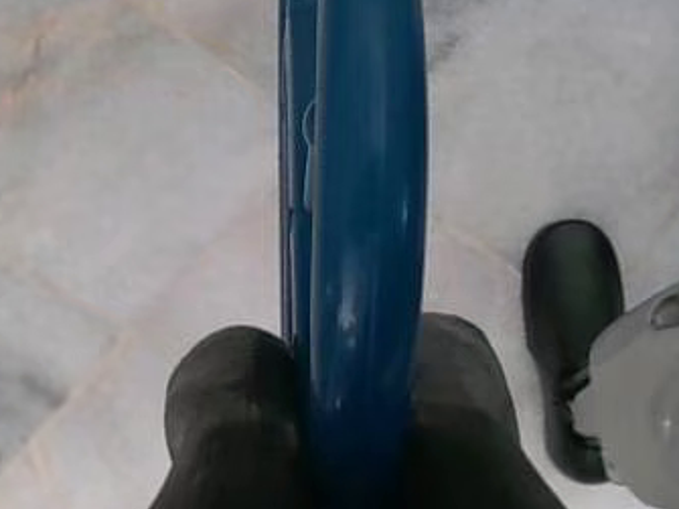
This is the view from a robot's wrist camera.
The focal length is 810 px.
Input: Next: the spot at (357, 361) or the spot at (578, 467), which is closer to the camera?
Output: The spot at (357, 361)
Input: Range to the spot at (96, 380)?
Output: 64.2 cm
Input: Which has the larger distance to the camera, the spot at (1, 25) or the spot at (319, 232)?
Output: The spot at (1, 25)
